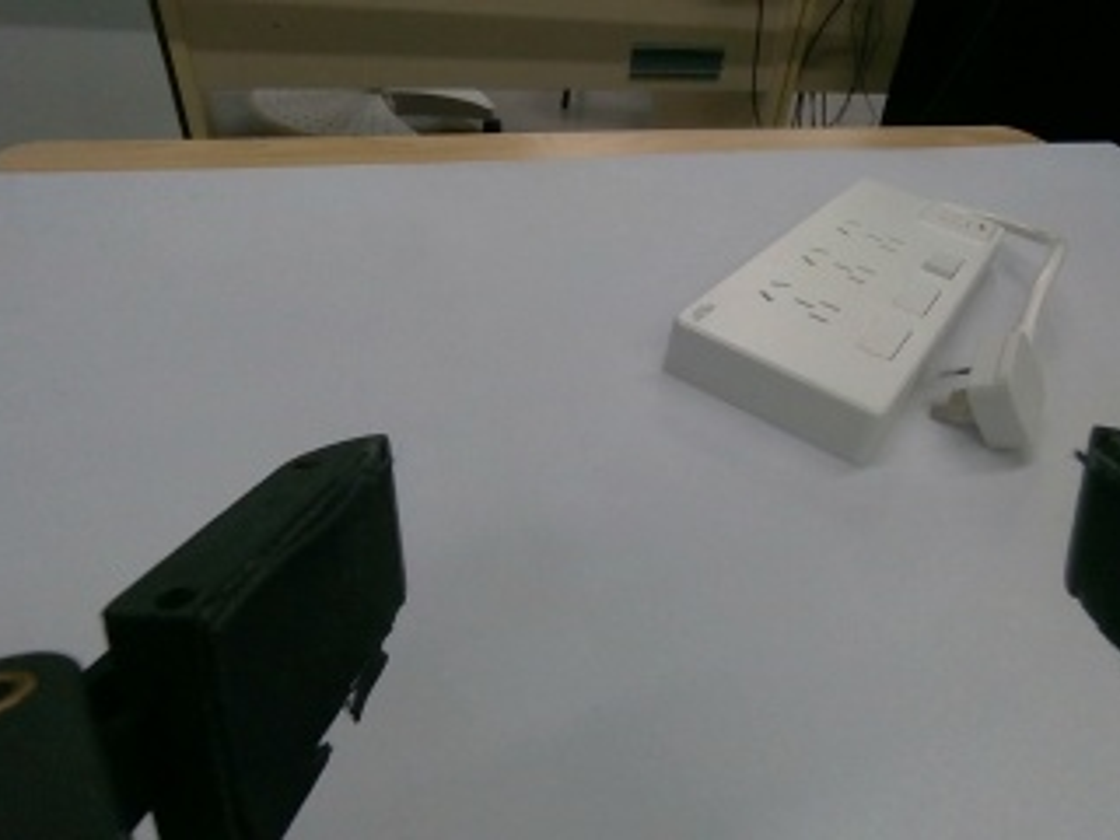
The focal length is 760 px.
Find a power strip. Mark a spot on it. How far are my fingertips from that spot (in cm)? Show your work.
Where the fingertips would meet: pixel (719, 470), depth ~ 11.4 cm
Power strip: pixel (806, 341), depth ~ 28.9 cm
Forward = object depth - fingertip depth = 28.9 - 11.4 = 17.5 cm
Right of the fingertips ~ 4.8 cm
Down from the fingertips ~ -3.8 cm
Total distance = sqrt(forward**2 + right**2 + down**2) = sqrt(17.5**2 + 4.8**2 + (-3.8)**2) = 18.5 cm
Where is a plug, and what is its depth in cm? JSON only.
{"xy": [992, 407], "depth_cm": 27.9}
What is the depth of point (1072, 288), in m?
0.420
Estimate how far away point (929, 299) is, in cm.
33.1
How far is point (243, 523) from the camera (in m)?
0.071
